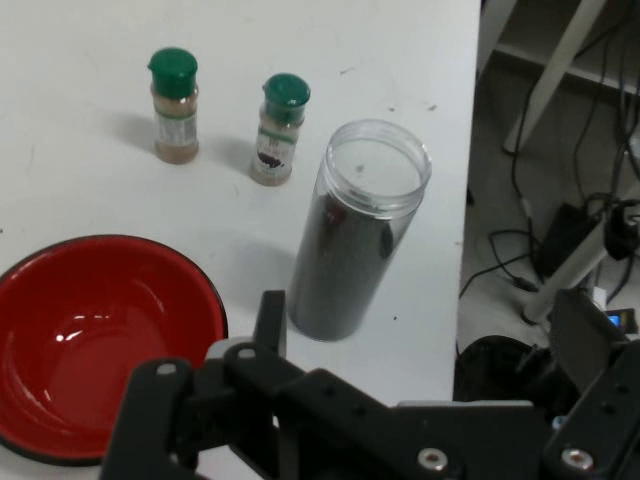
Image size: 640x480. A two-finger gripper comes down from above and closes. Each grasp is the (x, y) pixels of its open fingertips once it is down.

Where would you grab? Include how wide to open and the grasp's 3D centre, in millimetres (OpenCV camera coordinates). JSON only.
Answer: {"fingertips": [[303, 168], [432, 215]], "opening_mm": 84, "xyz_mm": [29, -29, 370]}

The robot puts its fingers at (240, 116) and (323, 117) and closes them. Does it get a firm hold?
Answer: Yes

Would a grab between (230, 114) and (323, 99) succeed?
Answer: Yes

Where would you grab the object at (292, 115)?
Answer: [[246, 109], [317, 122]]

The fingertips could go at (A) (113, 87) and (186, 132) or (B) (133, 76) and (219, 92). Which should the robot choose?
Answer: B

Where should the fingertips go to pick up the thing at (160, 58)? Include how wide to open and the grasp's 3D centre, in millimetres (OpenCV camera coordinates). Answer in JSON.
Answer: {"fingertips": [[135, 89], [210, 92]], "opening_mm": 59, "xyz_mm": [-121, -122, 500]}

